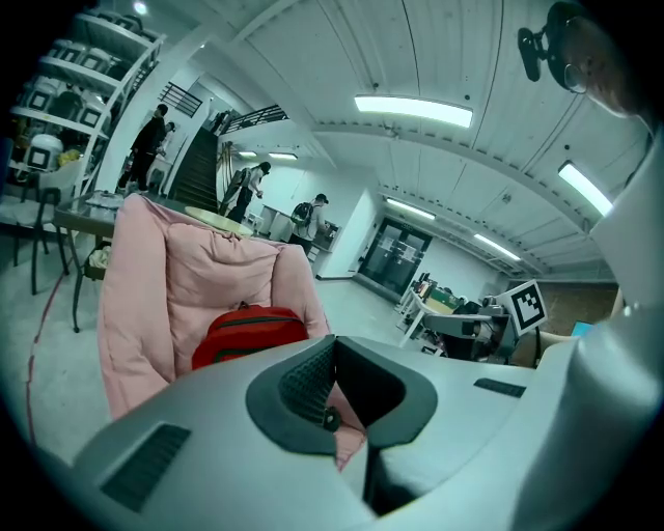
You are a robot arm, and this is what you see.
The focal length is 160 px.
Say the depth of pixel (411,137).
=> From the viewpoint of this photo, pixel (411,137) is 68.7 in away.
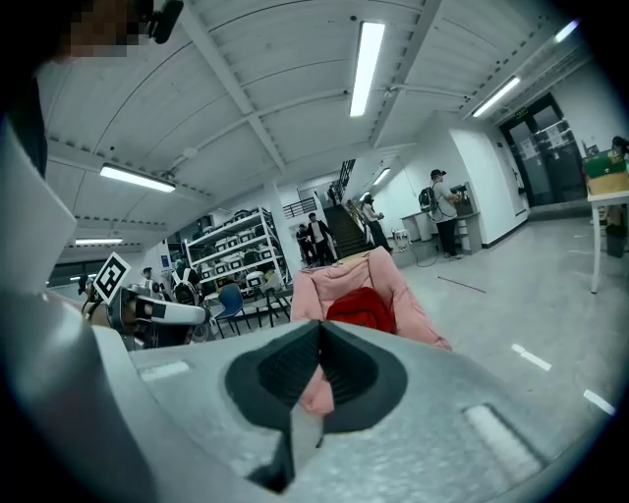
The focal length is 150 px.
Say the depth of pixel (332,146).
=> From the viewpoint of this photo, pixel (332,146) is 112.0 in away.
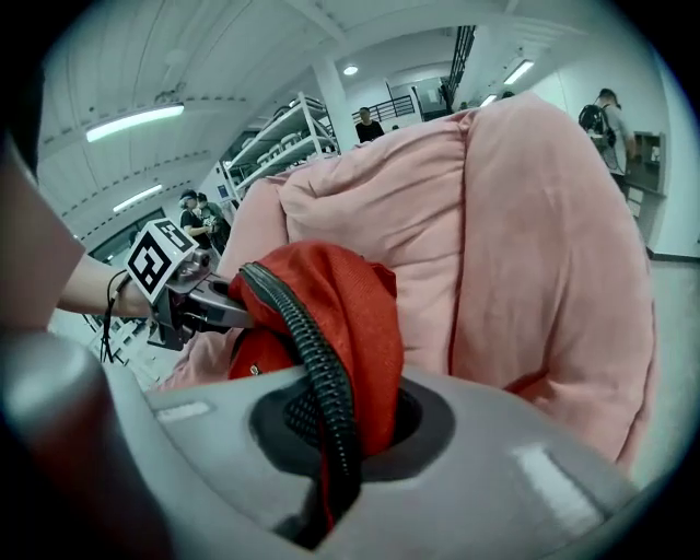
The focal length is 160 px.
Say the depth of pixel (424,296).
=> From the viewpoint of this photo, pixel (424,296) is 8.7 in away.
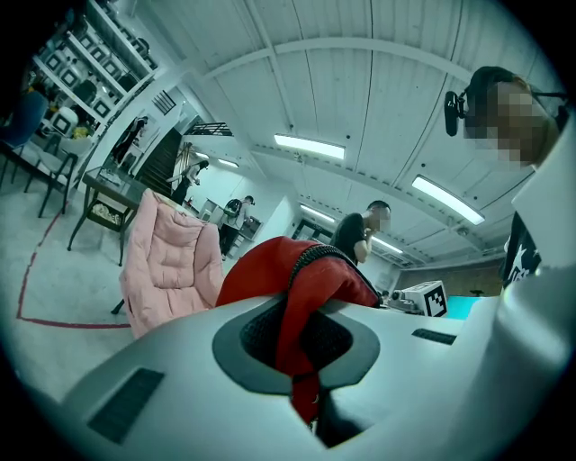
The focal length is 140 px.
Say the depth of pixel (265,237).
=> From the viewpoint of this photo, pixel (265,237) is 167.7 in away.
